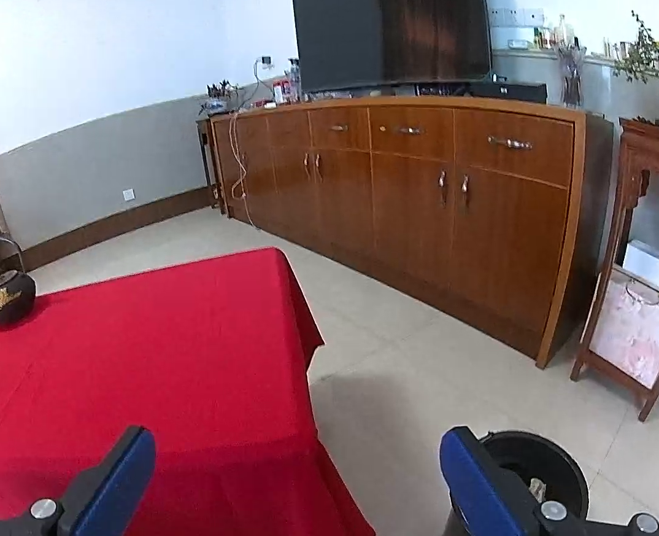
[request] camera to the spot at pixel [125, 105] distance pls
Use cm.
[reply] 242.2 cm.
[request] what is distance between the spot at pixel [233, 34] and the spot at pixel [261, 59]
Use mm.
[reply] 546 mm.
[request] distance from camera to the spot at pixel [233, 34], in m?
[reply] 2.606 m.
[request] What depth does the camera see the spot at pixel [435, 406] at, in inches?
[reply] 36.9 in.
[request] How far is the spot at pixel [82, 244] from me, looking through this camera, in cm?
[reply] 248.7 cm.
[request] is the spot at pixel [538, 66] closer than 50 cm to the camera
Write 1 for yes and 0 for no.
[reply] 0
